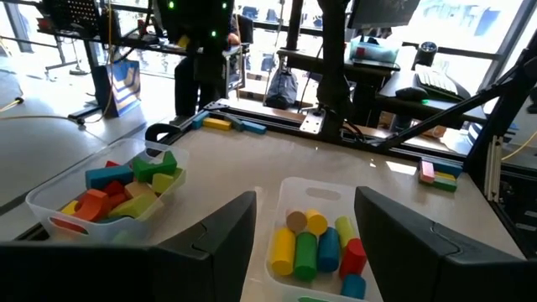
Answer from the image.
(1) If a divider is placed between the yellow cylinder at <282, 260> and the blue block at <99, 177>, on which side of it in the image does the yellow cylinder at <282, 260> end up, left or right?
Solution: right
(2) If you cut out the yellow cylinder at <282, 260> and the green block at <144, 169> and pasted them in a row keeping their left-to-right order, which would be leftmost, the yellow cylinder at <282, 260> or the green block at <144, 169>?
Solution: the green block
(3) Would the NumPy slice img[:, :img.shape[1] // 2] include the blue block at <99, 177>?
Solution: yes
(4) If y increases upward from the bottom of the image, is the y of the green block at <144, 169> minus the y of the yellow cylinder at <282, 260> negative or positive?
Solution: positive
